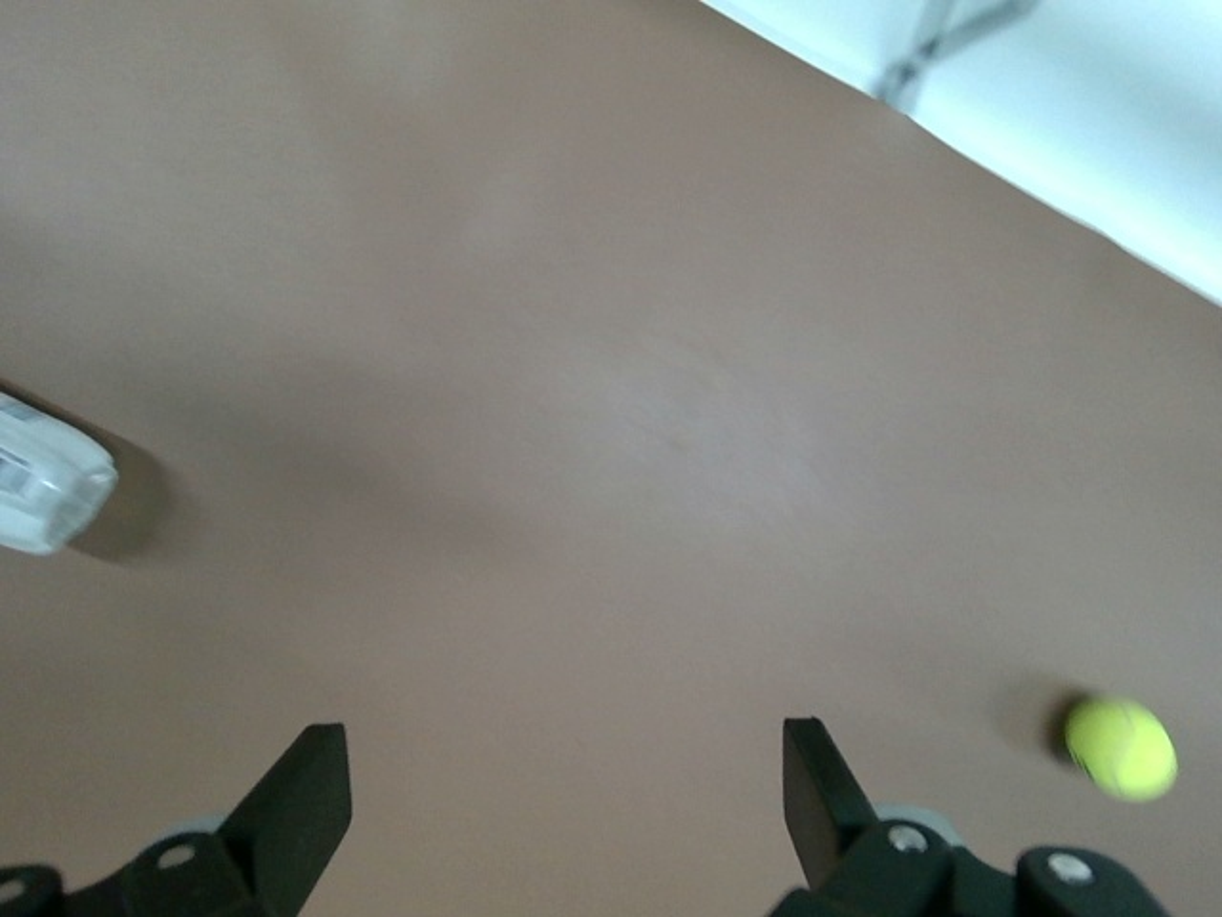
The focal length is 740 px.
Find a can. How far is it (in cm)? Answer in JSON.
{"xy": [48, 478], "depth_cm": 41.0}
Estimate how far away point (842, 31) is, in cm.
51.3
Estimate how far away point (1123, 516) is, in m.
0.581
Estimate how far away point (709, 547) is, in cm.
53.3
